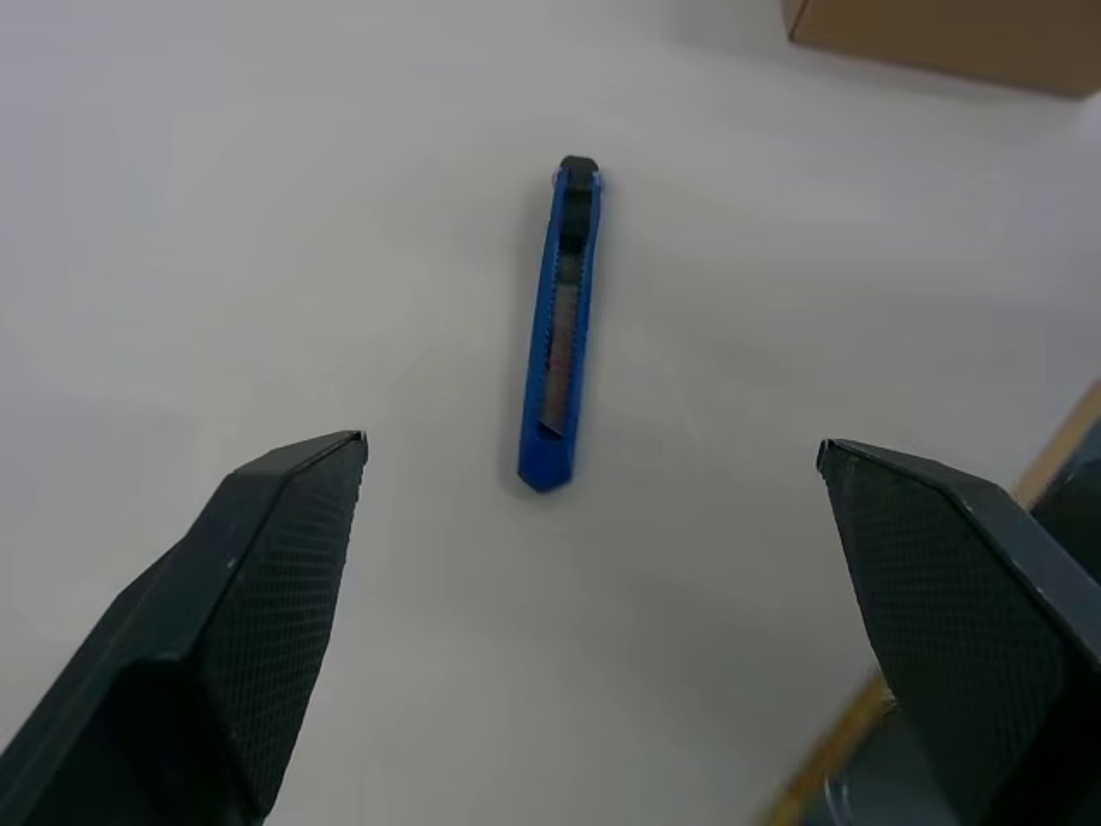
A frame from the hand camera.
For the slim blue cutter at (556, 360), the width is 1.4 centimetres.
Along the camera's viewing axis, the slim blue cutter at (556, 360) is 17.6 centimetres out.
